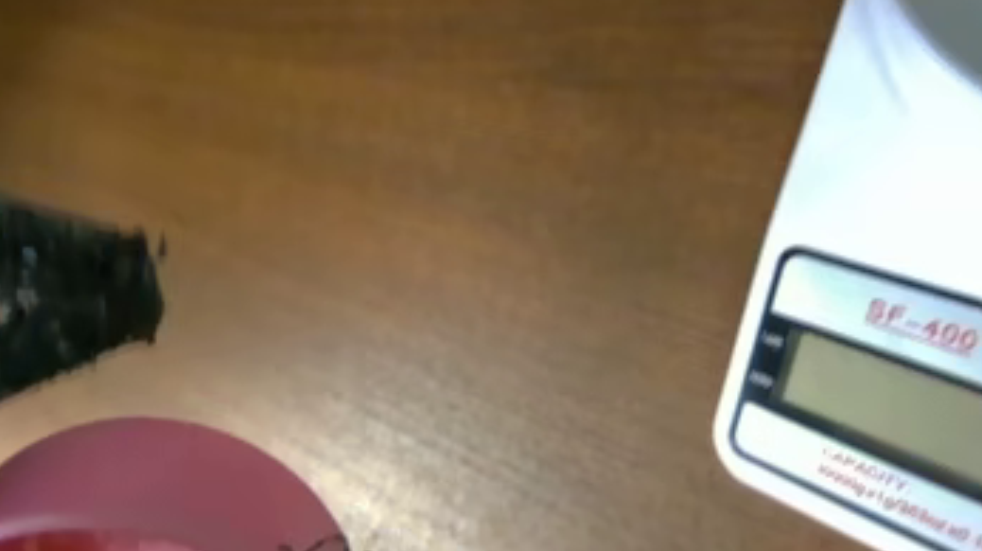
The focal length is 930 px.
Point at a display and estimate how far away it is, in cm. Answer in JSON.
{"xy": [912, 410], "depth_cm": 20.5}
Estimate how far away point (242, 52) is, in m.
0.443
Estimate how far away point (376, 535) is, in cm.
35.6
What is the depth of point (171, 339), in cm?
47.5
